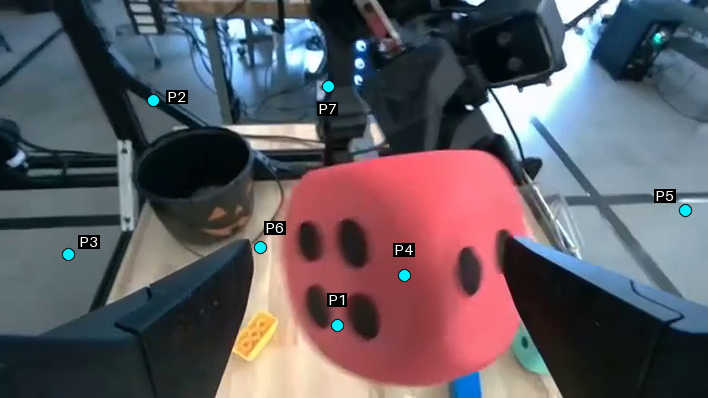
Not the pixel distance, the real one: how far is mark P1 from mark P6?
approx. 19.2 inches
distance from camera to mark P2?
approx. 22.1 inches
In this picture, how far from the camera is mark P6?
approx. 23.7 inches
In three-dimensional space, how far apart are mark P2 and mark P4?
approx. 22.9 inches
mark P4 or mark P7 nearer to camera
mark P4
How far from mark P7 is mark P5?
approx. 92.6 inches
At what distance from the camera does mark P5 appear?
approx. 77.7 inches
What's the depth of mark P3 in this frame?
approx. 57.9 inches
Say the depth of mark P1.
approx. 5.4 inches
